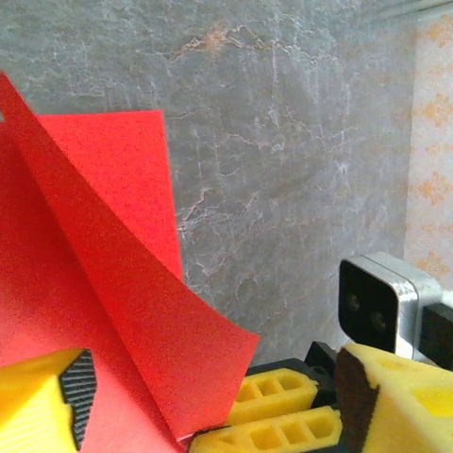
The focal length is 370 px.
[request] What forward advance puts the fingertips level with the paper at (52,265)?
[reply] 2.7 centimetres
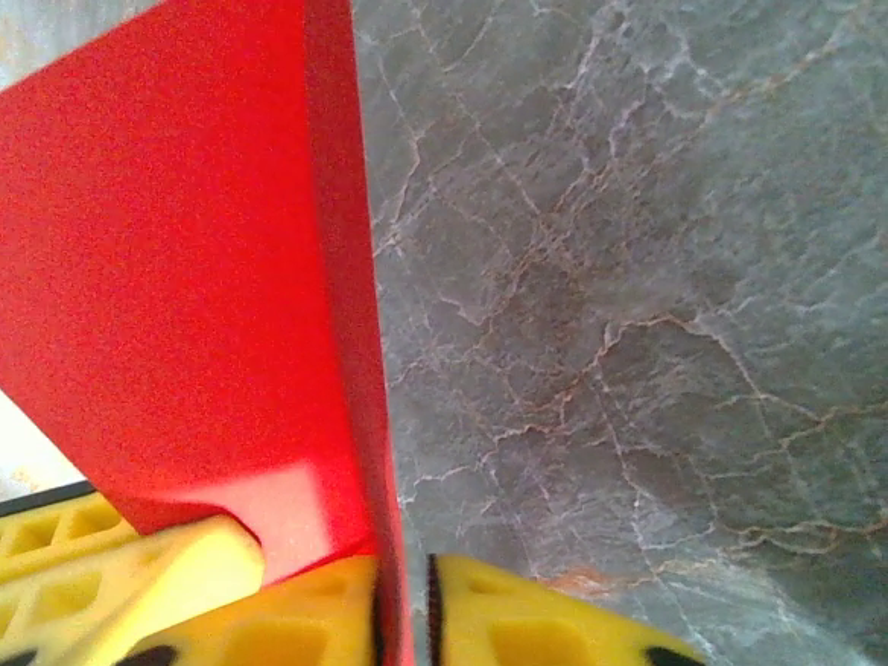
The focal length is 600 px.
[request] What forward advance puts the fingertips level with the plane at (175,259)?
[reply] 1.9 centimetres
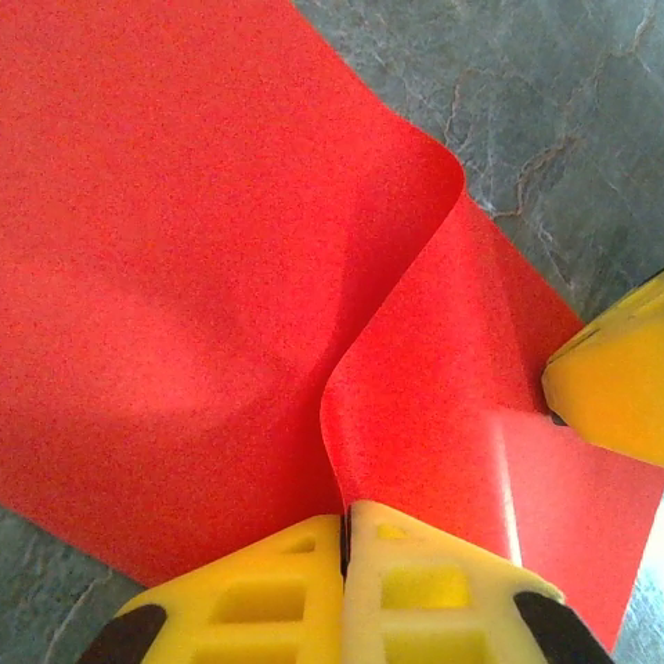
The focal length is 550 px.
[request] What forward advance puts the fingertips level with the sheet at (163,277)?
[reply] 1.1 centimetres
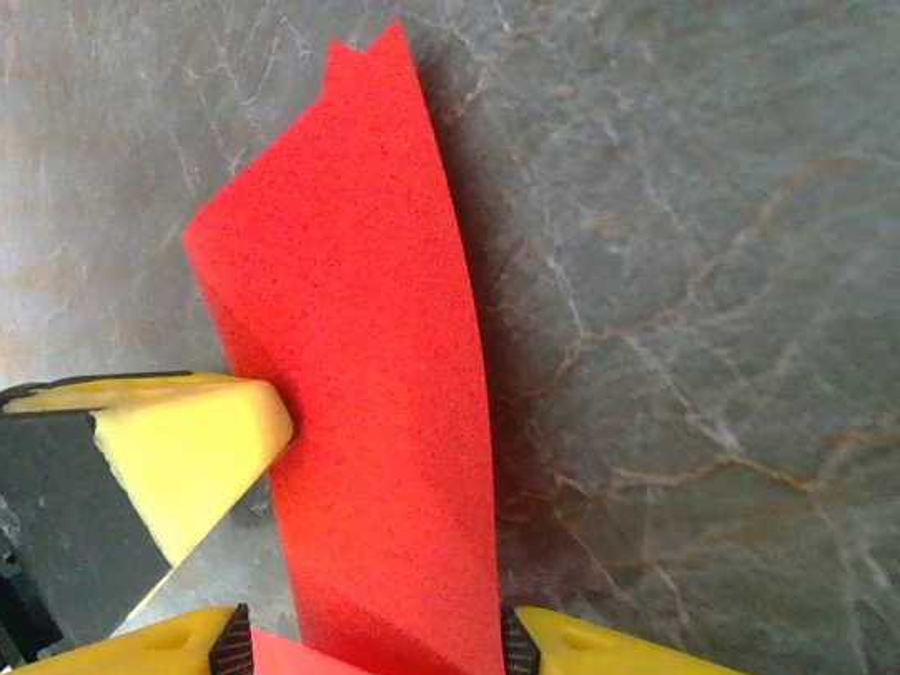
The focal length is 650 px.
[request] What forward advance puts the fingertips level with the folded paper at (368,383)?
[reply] 4.1 centimetres
